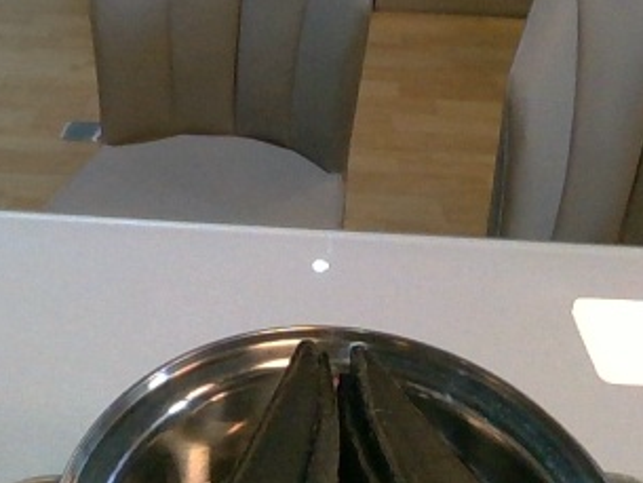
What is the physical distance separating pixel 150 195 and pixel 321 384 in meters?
1.312

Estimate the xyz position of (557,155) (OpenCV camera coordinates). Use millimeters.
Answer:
(311, -116, 1137)

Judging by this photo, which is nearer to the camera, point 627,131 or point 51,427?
point 51,427

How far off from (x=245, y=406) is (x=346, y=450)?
343mm

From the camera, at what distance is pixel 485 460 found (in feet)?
1.357

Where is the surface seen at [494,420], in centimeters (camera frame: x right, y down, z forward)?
(8.1, 8.4, 41.0)

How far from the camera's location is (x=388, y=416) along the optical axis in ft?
0.286

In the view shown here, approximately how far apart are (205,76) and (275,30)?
0.164m

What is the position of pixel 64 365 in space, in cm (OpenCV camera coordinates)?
(-19.3, 9.3, 62.4)

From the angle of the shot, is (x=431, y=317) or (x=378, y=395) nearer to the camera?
(x=378, y=395)

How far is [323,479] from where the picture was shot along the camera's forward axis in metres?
0.077

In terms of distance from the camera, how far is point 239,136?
1566 mm

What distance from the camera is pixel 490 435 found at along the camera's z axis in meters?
0.410

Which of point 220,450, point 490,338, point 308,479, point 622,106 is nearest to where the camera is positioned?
point 308,479

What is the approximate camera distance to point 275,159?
4.908 feet

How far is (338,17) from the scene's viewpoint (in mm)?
1331

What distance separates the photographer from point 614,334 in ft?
2.333

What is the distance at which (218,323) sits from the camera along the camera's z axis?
67.7 cm

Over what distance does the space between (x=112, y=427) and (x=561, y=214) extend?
0.933m

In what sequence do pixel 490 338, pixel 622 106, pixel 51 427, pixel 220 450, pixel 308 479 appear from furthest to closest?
pixel 622 106
pixel 490 338
pixel 51 427
pixel 220 450
pixel 308 479

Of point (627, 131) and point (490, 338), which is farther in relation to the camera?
point (627, 131)

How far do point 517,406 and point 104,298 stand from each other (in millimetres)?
395

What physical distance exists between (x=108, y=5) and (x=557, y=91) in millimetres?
734
